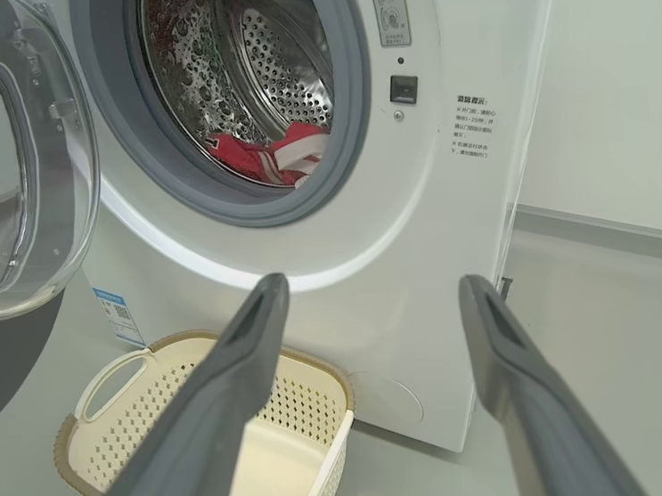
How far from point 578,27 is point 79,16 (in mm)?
727

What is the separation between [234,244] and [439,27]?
12.45 inches

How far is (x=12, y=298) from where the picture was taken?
30.7 cm

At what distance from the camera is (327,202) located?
1.373 feet

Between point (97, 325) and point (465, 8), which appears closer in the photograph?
point (465, 8)

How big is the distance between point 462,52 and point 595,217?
2.485 feet

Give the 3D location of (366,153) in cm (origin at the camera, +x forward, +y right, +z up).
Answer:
(37.3, 3.0, 8.0)

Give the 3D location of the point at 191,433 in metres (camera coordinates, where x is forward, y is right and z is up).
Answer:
(0.062, -0.019, -0.026)

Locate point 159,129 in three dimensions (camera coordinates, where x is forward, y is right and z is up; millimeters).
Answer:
(508, -195, 135)

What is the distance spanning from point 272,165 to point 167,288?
0.681ft

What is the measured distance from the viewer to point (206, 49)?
0.668 meters

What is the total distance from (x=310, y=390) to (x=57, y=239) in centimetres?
31.8

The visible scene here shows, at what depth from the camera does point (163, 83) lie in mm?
522

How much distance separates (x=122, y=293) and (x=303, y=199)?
1.134 feet

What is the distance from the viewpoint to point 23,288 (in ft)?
1.031

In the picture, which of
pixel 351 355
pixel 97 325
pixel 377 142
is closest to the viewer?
pixel 377 142

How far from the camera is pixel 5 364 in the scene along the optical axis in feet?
1.181

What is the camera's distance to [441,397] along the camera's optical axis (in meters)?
0.476

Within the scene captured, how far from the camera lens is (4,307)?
30.3 centimetres

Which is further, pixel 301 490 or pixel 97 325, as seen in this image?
pixel 97 325

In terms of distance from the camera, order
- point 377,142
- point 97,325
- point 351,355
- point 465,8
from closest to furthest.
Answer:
point 465,8, point 377,142, point 351,355, point 97,325

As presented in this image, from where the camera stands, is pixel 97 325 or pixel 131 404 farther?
pixel 97 325

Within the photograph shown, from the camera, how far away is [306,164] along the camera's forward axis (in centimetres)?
49.6
